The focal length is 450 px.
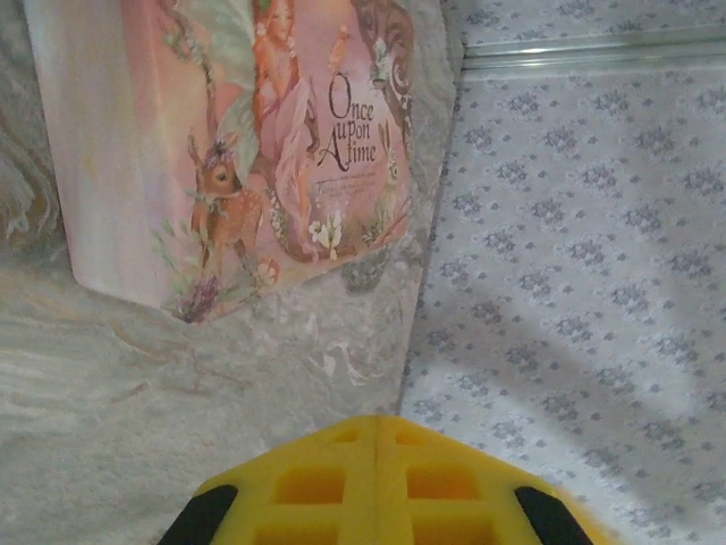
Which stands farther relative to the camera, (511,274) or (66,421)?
(511,274)

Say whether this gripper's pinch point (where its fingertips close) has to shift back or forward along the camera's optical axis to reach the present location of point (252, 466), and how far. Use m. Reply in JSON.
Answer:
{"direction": "back", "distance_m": 0.024}

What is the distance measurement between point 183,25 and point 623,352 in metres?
0.661

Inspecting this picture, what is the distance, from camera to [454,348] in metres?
0.730

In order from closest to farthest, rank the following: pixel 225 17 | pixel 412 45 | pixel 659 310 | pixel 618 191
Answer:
pixel 225 17 → pixel 412 45 → pixel 659 310 → pixel 618 191

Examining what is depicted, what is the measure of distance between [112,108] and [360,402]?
46.2cm

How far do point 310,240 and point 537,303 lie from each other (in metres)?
0.511

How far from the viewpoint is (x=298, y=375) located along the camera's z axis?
436mm

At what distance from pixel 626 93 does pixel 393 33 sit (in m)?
0.515

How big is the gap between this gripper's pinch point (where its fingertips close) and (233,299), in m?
0.146

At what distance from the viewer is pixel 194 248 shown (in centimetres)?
19.4

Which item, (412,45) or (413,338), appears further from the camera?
(413,338)

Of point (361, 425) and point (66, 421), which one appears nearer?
point (361, 425)

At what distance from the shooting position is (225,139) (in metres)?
0.199

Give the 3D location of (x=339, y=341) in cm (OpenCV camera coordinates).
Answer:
(-3.2, 7.6, 49.8)

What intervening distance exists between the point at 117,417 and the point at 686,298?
67.7 centimetres

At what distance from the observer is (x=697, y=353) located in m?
0.588

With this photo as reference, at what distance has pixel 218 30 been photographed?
7.38 inches

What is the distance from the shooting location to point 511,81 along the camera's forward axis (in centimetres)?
74.6

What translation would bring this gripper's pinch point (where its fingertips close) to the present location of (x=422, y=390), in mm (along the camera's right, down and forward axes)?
(89, 160, 649)

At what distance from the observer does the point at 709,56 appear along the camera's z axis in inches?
24.12

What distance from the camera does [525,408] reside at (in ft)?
2.204

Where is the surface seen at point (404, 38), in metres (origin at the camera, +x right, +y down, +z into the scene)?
(0.027, -0.180, 0.339)

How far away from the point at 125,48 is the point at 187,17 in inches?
1.05

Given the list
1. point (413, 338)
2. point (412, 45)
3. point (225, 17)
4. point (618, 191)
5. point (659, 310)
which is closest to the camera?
point (225, 17)

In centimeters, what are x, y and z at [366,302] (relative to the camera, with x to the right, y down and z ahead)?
(-0.2, 3.6, 54.2)

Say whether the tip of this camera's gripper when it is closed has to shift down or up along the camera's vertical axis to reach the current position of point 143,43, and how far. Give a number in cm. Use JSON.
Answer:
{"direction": "up", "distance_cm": 12.0}
